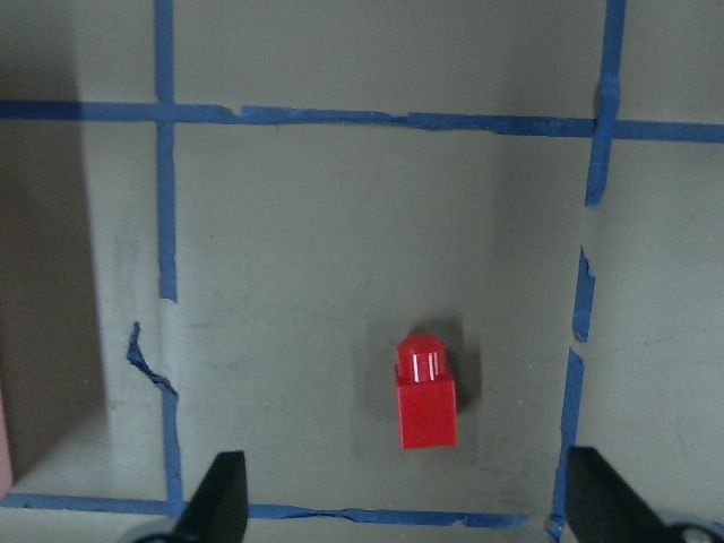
Can you estimate how far pixel 438,77 is from pixel 350,152?
A. 2.4 inches
B. 4.8 inches
A
Can you tell me whether pixel 118,456 or pixel 432,92 is closer to the camera?
A. pixel 118,456
B. pixel 432,92
B
From the viewpoint of this shot, is pixel 269,394 under 20 inches away?
A. No
B. Yes
B
Find the distance between pixel 293,289 and the camera.
A. 11.8 inches
B. 5.5 inches
A
How far back from the lens is pixel 438,77?
A. 10.9 inches
B. 2.6 inches
C. 1.2 inches
D. 5.3 inches
A
i need the depth for pixel 350,152
A. 4.3 inches
B. 11.2 inches
C. 7.0 inches
B
